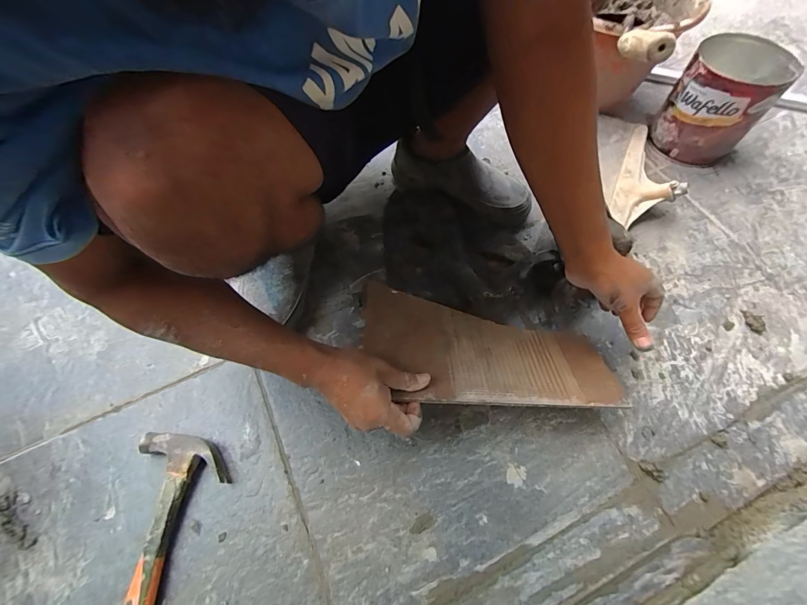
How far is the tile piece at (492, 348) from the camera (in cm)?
50.4
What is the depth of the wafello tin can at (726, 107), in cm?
66.9
